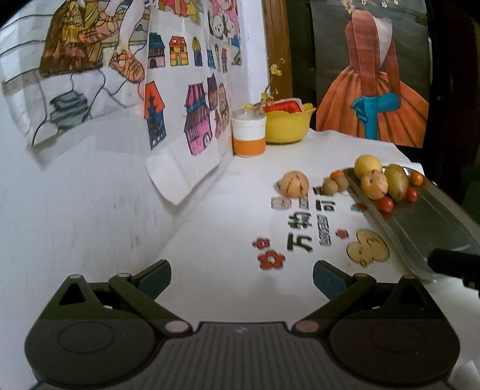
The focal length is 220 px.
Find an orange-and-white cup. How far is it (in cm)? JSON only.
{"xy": [249, 124], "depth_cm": 46.4}
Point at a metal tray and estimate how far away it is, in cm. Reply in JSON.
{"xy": [425, 225], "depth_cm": 25.4}
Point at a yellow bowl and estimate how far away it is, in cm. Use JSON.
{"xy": [285, 127], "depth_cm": 53.0}
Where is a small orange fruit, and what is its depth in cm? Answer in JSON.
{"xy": [415, 176], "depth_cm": 34.3}
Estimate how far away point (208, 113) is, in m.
0.341
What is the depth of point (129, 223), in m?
0.210
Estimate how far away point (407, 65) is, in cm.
61.6
